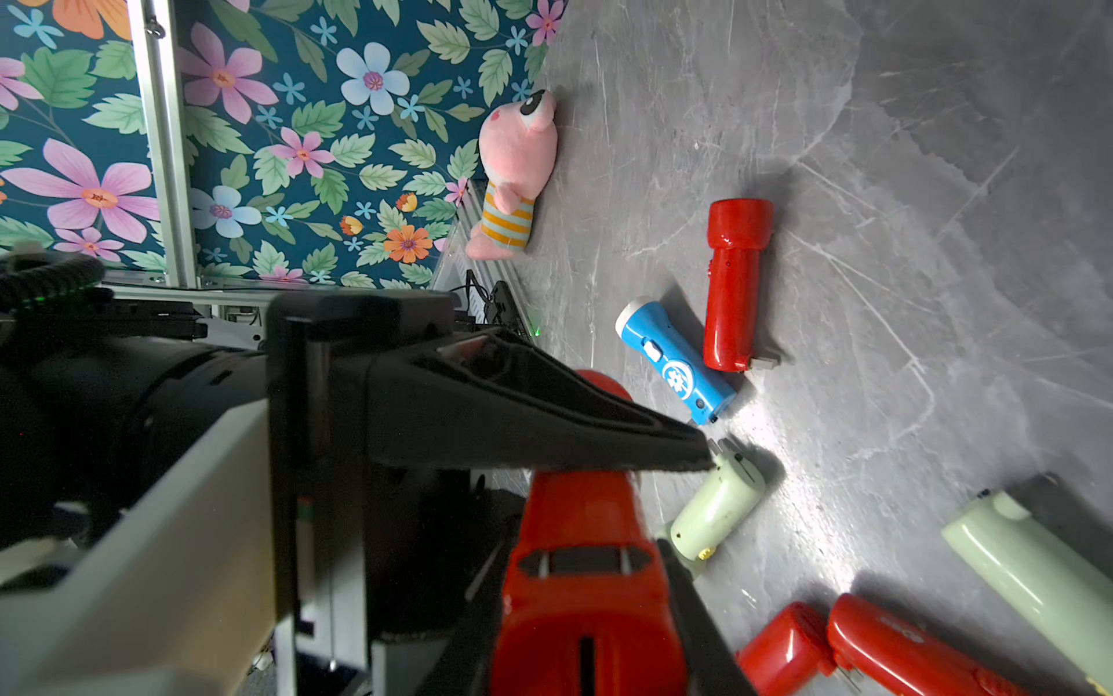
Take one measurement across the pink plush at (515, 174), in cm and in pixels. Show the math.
True size ≈ 7.9 cm
Edge pixels: (486, 171), (548, 179)
Size in the image = √((548 − 486)² + (179 − 171)²) = 63 px
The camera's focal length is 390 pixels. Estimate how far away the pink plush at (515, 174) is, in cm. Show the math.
Depth = focal length × true size / size in the image = 390 × 7.9 / 63 = 48.9 cm
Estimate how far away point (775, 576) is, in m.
0.30
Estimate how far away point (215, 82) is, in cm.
46.8
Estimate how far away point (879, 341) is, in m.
0.25
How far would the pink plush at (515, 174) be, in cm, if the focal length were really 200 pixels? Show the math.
Depth = focal length × true size / size in the image = 200 × 7.9 / 63 = 25.1 cm
